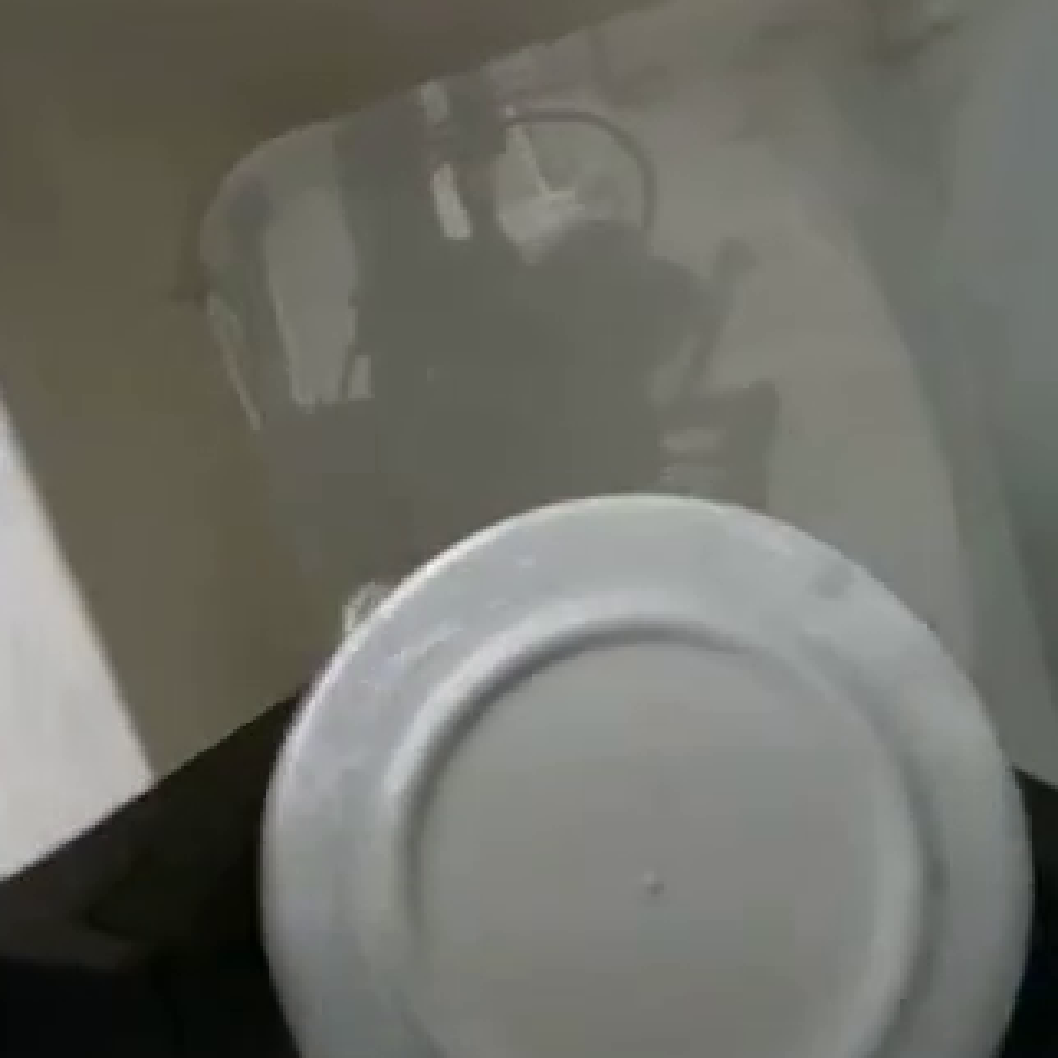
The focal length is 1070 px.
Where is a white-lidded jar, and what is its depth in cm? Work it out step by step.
Pixel: (652, 842)
Opposite edges: (267, 811), (1023, 811)
Span in the image = 1023 - 267 = 756 px
True span: about 4.6 cm
Distance from the camera = focal length * true span / span in the image = 1070 * 4.6 / 756 = 6.5 cm
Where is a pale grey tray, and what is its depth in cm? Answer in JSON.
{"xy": [87, 441], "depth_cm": 13.2}
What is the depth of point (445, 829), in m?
0.064
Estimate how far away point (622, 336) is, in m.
0.191
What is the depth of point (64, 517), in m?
0.121
